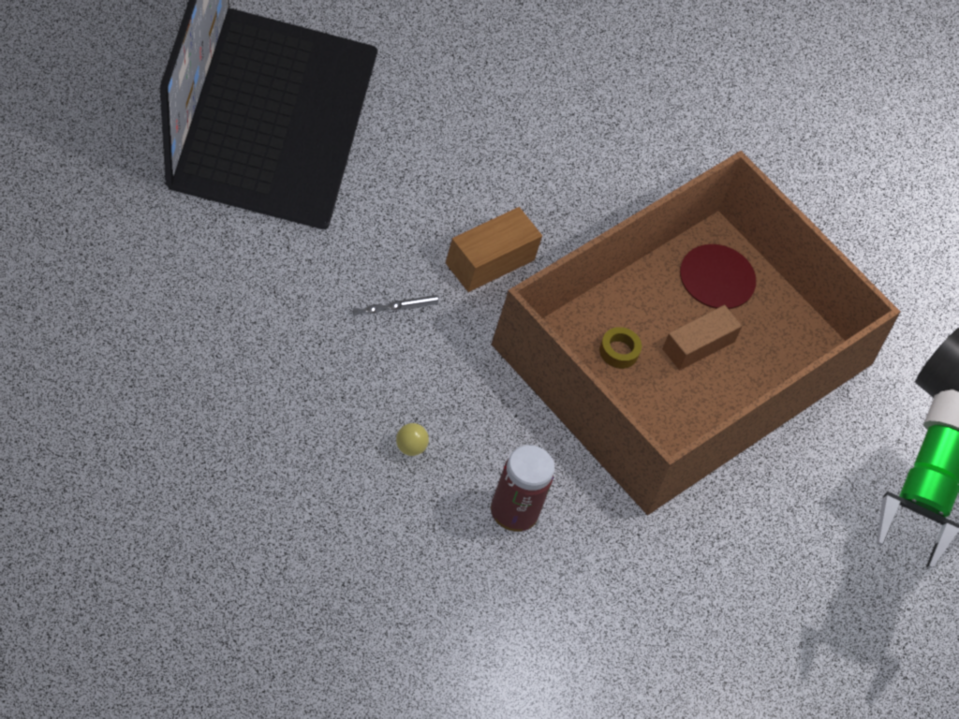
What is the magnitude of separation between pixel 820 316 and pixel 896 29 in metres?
0.53

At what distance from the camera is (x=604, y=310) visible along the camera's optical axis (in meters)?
3.56

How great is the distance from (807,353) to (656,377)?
20.9cm

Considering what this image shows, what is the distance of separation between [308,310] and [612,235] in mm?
391

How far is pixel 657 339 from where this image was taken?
11.646 ft

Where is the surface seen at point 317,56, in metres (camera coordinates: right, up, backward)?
(-0.213, 0.400, -3.696)

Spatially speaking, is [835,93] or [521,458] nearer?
[521,458]

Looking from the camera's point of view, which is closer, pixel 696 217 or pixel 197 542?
pixel 197 542

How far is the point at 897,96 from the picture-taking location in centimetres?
385.4

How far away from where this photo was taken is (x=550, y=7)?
383.1 cm

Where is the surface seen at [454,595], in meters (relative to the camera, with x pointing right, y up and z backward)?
(-0.029, -0.279, -3.295)

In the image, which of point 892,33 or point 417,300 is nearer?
point 417,300

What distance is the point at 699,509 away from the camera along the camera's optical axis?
3.42 m

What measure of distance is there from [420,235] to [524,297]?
0.686 ft

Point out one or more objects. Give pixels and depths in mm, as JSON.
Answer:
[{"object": "ball", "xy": [412, 439], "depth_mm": 3361}, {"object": "coaster", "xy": [717, 276], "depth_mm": 3617}]

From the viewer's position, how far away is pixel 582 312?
355.2 cm

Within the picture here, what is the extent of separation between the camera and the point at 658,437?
346.7cm

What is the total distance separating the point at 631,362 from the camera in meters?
3.51
